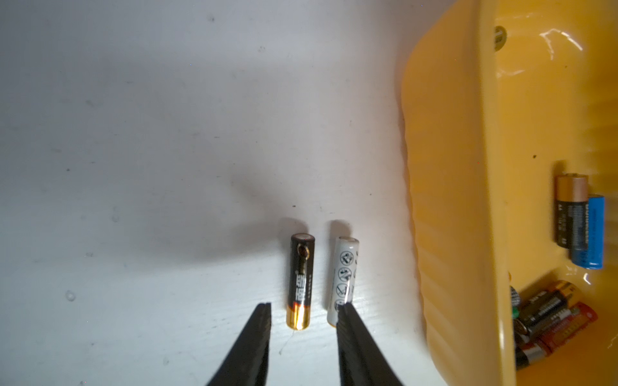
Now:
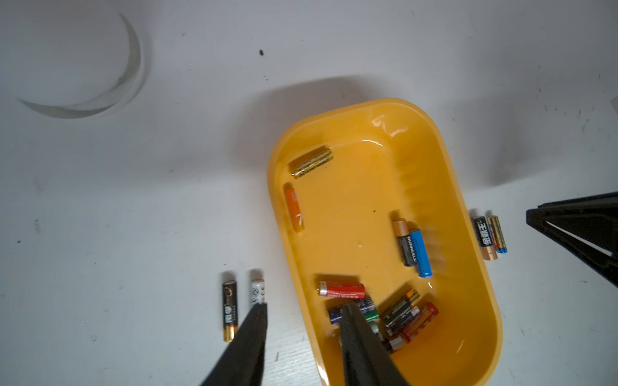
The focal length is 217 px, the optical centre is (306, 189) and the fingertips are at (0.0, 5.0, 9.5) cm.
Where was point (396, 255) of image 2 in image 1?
[548, 229]
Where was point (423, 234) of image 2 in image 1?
[606, 204]
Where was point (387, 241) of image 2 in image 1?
[541, 206]
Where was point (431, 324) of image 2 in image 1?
[581, 334]
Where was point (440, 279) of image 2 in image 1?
[611, 274]
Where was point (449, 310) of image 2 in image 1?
[609, 318]
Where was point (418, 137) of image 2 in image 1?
out of view
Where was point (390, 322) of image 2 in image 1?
[534, 324]
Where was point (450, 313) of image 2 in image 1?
[609, 322]
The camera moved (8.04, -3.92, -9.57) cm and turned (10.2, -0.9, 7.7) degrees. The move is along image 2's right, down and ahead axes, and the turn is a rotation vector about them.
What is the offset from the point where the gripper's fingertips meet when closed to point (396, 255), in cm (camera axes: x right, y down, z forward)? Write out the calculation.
Match in image 1: (548, 229)
Lens distortion: small
Without the rotation = (548, 229) rotated by (-10.2, 0.9, -7.7) degrees = (571, 236)
Parallax in x = 571 - 396 = 175 px
Pixels from centre = 571 - 306 = 265 px
Depth = (focal length * move right - pixels from centre * move ahead) / parallax = (217 * 8.04 - 265 * (-9.57)) / 175 = (1744.68 - (-2536.05)) / 175 = 4280.73 / 175 = 24.5 cm
Right of the camera: about 10.2 cm
Down from the camera: about 7.0 cm
Offset = (right, down, depth) - fingertips = (10.2, 7.0, 24.5) - (0.0, 5.0, 9.5) = (10.2, 2.0, 15.0) cm
If I closed now, would that point be between the fingertips? no
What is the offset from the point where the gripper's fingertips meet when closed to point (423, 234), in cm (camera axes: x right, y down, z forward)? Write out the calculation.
Match in image 1: (606, 204)
Lens distortion: small
Without the rotation = (606, 204) rotated by (-10.2, 0.9, -7.7) degrees = (622, 202)
Parallax in x = 622 - 423 = 199 px
Pixels from centre = 622 - 306 = 316 px
Depth = (focal length * move right - pixels from centre * move ahead) / parallax = (217 * 8.04 - 316 * (-9.57)) / 199 = (1744.68 - (-3024.12)) / 199 = 4768.8 / 199 = 24.0 cm
Right of the camera: about 13.1 cm
Down from the camera: about 4.7 cm
Offset = (right, down, depth) - fingertips = (13.1, 4.7, 24.0) - (0.0, 5.0, 9.5) = (13.1, -0.3, 14.5) cm
If I closed now, would that point be between the fingertips? no
